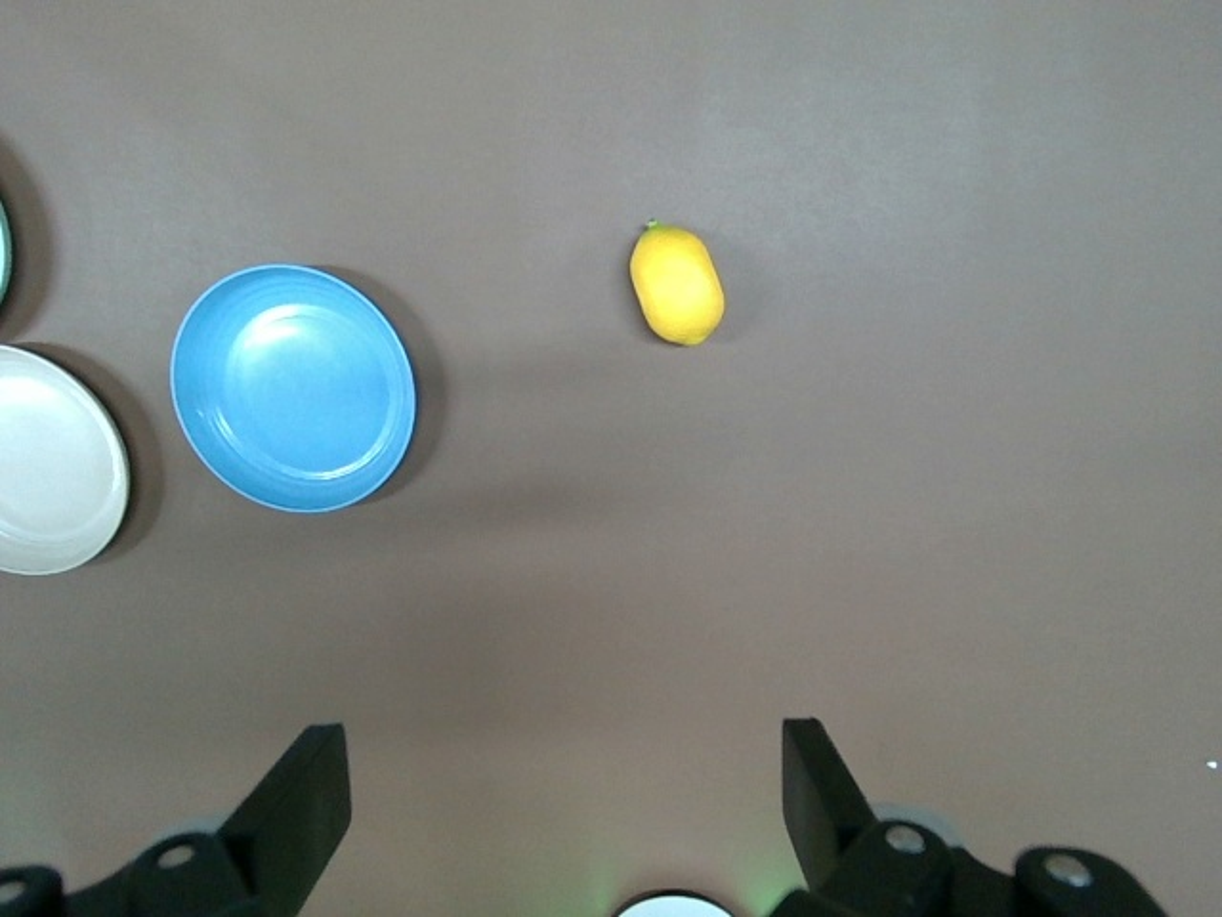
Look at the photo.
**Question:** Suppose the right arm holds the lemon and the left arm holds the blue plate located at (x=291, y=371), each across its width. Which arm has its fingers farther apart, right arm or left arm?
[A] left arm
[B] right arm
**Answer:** [A]

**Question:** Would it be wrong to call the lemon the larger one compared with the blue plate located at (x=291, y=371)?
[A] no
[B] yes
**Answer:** [B]

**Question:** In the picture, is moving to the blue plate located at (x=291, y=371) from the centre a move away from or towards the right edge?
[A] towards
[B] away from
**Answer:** [B]

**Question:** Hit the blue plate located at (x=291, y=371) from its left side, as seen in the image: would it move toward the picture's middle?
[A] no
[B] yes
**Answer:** [B]

